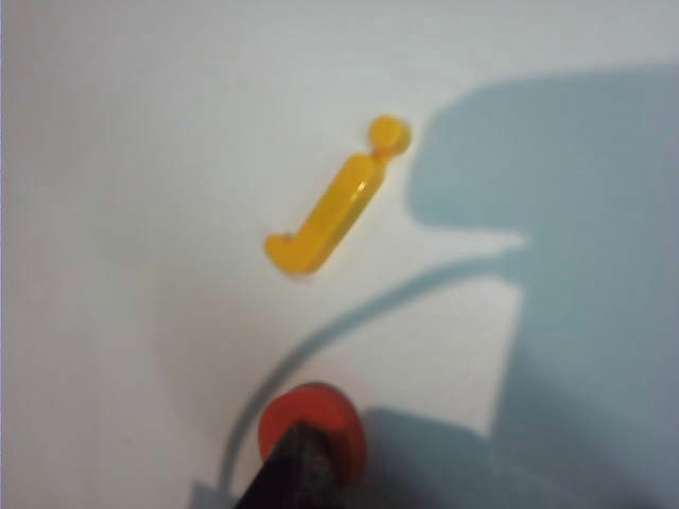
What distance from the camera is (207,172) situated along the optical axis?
4.82 inches

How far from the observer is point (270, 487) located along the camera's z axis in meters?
0.079

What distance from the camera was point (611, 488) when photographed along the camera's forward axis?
7.8 centimetres

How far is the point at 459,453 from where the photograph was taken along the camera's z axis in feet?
0.296

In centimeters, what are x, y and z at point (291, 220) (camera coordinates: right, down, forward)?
(-1.2, -0.8, 11.0)

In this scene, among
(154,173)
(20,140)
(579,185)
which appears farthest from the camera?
(20,140)

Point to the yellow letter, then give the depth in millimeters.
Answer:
[330,217], 100 millimeters

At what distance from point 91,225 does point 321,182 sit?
0.080 m

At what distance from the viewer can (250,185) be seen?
11.6 centimetres

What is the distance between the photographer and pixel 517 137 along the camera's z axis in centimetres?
8.7

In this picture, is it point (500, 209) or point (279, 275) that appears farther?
point (279, 275)

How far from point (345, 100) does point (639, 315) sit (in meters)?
0.069

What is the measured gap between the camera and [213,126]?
12.2 cm

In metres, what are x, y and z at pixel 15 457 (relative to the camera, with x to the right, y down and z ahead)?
(-0.111, 0.069, 0.162)

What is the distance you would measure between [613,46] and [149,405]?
13.3 centimetres

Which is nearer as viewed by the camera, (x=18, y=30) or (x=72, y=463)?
(x=72, y=463)

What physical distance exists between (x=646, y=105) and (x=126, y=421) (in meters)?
0.142

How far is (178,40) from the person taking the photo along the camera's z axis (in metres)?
0.129
